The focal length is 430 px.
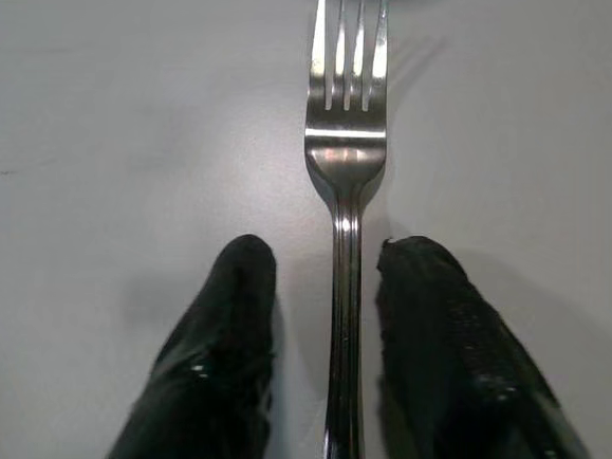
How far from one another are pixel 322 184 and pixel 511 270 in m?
0.06

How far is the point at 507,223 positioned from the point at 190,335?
0.09 m

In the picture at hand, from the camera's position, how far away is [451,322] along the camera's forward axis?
2.78 inches

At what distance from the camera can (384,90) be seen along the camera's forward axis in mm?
117

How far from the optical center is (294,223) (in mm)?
116

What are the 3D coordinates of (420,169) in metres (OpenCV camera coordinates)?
(0.032, -0.017, 0.121)

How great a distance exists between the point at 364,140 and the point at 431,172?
0.078ft

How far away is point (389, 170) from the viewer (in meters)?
0.12

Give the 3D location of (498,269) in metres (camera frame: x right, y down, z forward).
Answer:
(0.051, 0.011, 0.115)

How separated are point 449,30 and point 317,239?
8.0 cm

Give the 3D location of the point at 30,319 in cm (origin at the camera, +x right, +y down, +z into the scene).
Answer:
(-7.4, 2.4, 11.4)

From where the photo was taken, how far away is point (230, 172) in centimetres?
12.4

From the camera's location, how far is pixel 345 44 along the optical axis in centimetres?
12.9

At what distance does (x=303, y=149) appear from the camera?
11.6cm

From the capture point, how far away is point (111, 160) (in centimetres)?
12.6

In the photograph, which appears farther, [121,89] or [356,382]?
[121,89]

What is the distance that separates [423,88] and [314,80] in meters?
0.04

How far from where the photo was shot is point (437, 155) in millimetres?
123

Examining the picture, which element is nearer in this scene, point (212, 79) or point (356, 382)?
point (356, 382)

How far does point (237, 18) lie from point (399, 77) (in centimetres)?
5.6
